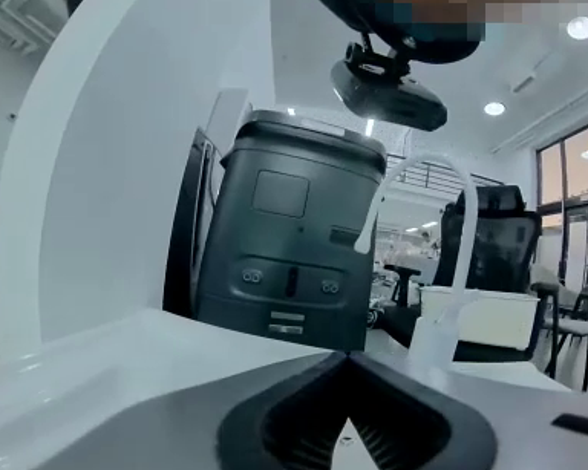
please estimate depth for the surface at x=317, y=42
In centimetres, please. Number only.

473.1

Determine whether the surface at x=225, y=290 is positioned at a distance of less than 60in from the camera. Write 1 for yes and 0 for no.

1

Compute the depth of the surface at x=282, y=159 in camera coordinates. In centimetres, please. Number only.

68.6

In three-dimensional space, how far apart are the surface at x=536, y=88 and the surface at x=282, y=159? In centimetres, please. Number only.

701.7

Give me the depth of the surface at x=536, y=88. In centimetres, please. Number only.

307.6

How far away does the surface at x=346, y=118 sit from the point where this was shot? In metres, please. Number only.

6.420

